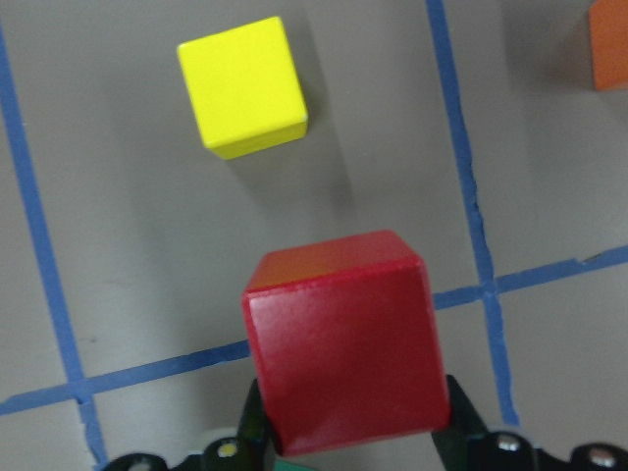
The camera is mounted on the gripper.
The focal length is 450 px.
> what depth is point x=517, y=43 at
Estimated at 262 mm.
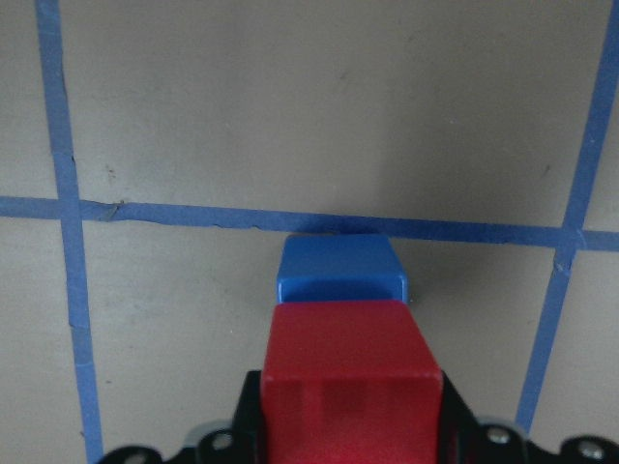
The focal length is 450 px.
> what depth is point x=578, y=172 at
Estimated at 205 mm.
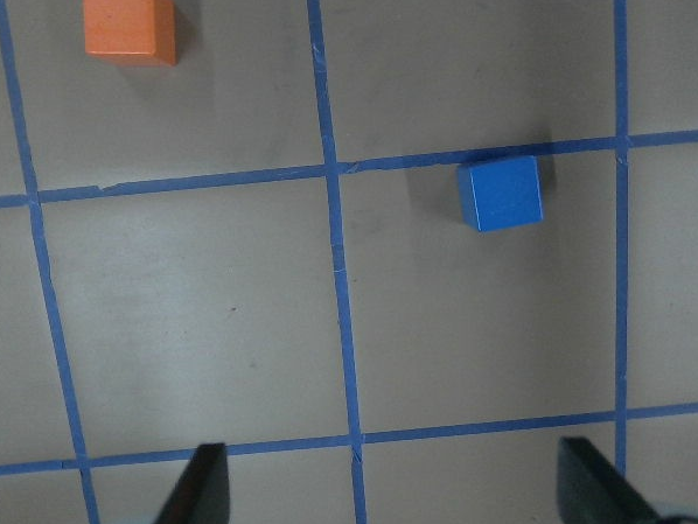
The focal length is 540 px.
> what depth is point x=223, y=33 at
Estimated at 421 mm.
